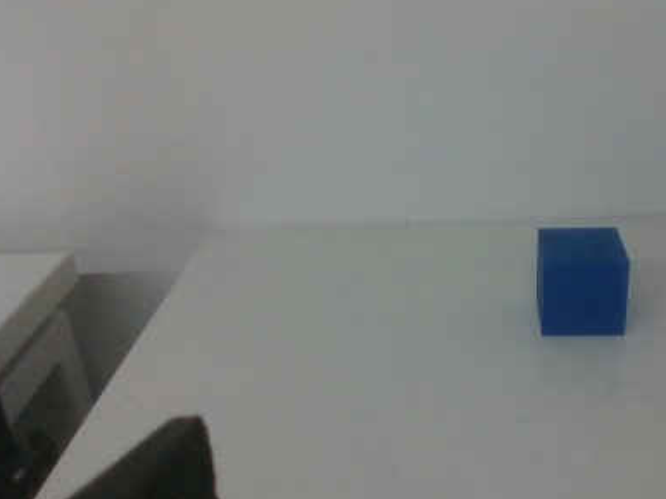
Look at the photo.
From the viewpoint of this photo, the blue cube is 0.46 m away.
From the hand's current position, the blue cube is to the right.
